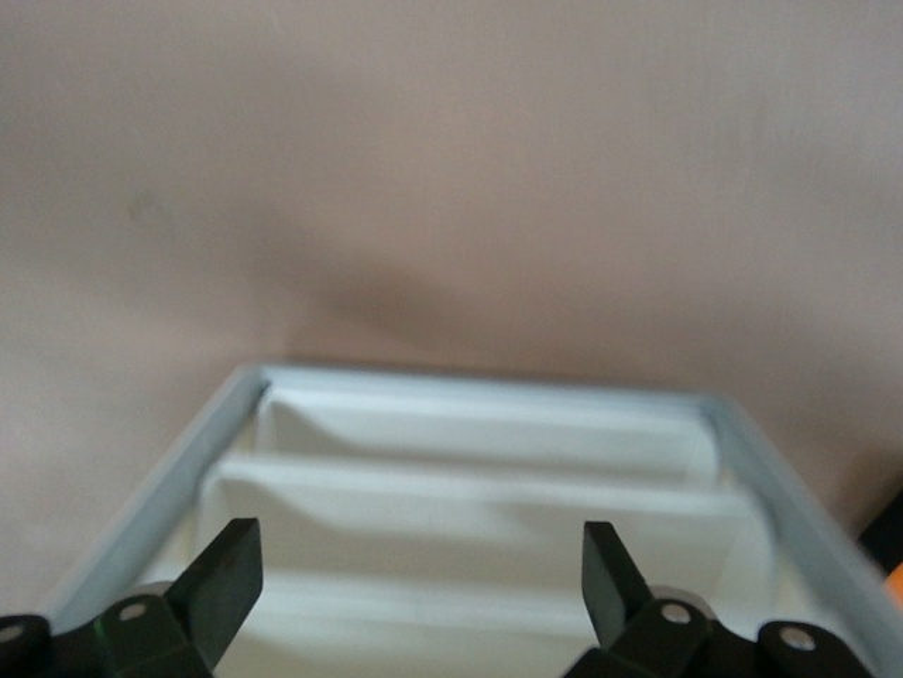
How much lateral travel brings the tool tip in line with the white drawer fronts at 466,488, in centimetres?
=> 1.5 right
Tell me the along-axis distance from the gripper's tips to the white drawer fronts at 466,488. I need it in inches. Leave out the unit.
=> 3.3
